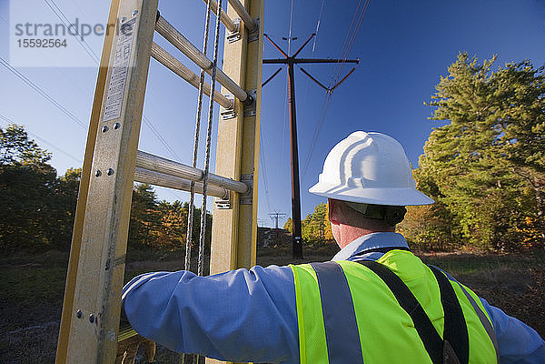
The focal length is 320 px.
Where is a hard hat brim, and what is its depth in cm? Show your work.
Pixel: (371, 195)
Edges: (309, 189), (434, 201)
Apparent size = √((434 - 309)² + (201 - 189)²) = 126 px
Real size ≈ 32.9 cm
Distance = focal length × real size / apparent size = 320 × 32.9 / 126 = 83.6 cm
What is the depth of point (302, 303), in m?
0.545
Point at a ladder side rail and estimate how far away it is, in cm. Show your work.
Pixel: (239, 156)
Edges: (217, 360), (250, 0)
Apparent size = √((250 - 217)² + (360 - 0)²) = 362 px
Real size ≈ 114.8 cm
Distance = focal length × real size / apparent size = 320 × 114.8 / 362 = 101.5 cm
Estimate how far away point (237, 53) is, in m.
1.063
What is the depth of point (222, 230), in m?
0.980
